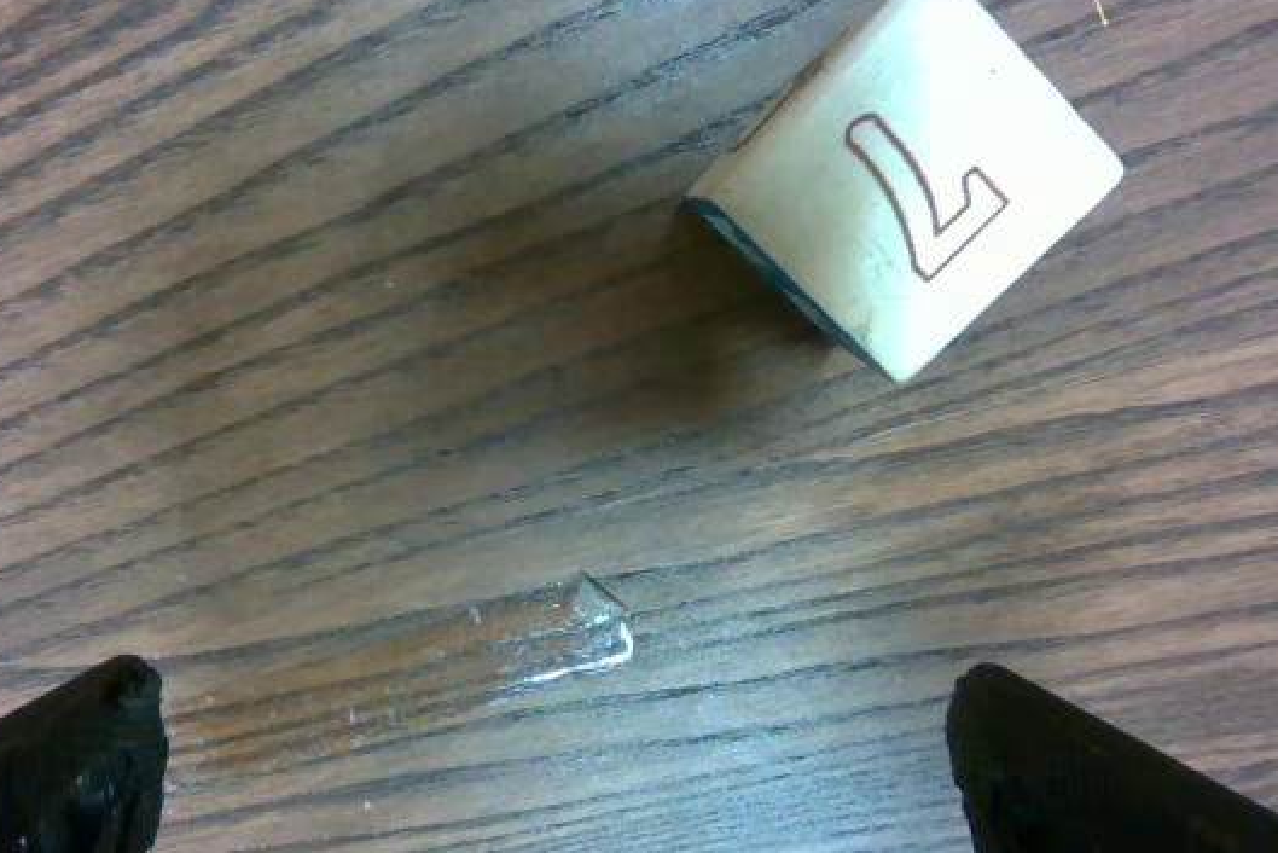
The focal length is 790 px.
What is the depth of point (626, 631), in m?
0.127
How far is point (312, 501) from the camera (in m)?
0.123
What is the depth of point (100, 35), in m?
0.106
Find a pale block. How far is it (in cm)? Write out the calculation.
Pixel: (916, 167)
Opposite edges: (804, 73), (1008, 286)
Span in the image = sqrt((1008 - 804)**2 + (286 - 73)**2) = 295 px
True span ~ 3.0 cm
Distance from the camera = focal length * true span / span in the image = 790 * 3.0 / 295 = 8.0 cm
